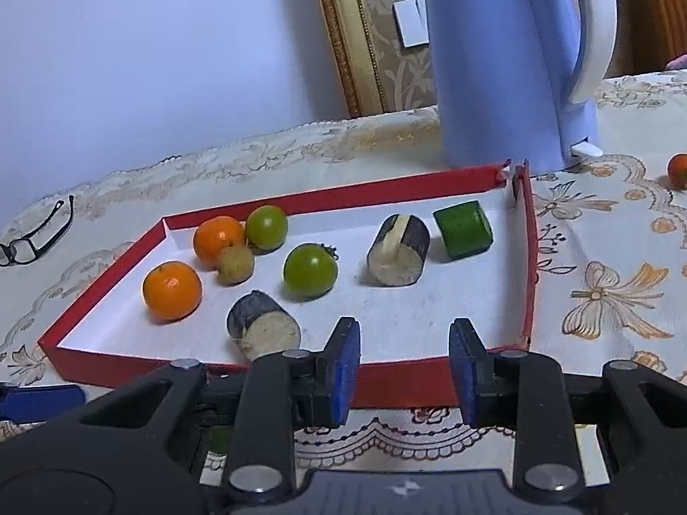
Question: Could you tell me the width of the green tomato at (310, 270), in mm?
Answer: It's about 35 mm across.

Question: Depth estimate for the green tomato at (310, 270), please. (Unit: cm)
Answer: Close to 31 cm.

